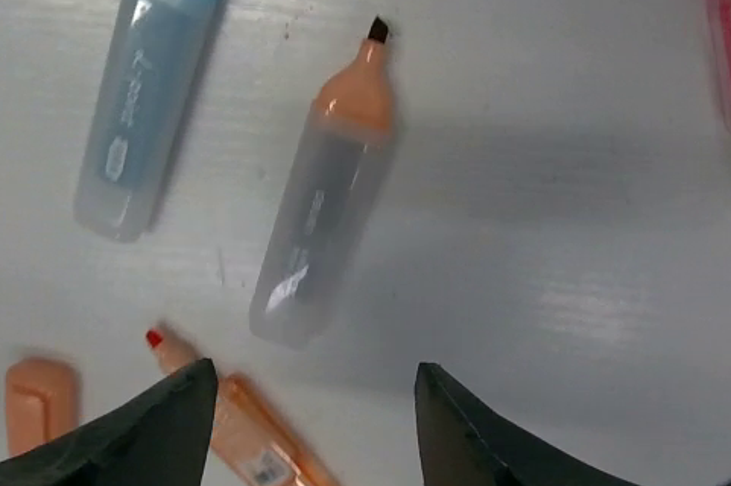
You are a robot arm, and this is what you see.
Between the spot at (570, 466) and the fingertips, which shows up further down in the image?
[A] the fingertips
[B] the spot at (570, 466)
[B] the spot at (570, 466)
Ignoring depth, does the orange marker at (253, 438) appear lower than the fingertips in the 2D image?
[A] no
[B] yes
[B] yes
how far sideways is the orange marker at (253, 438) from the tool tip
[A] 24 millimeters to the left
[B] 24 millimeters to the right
[A] 24 millimeters to the left
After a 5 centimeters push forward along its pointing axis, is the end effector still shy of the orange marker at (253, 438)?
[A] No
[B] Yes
[A] No
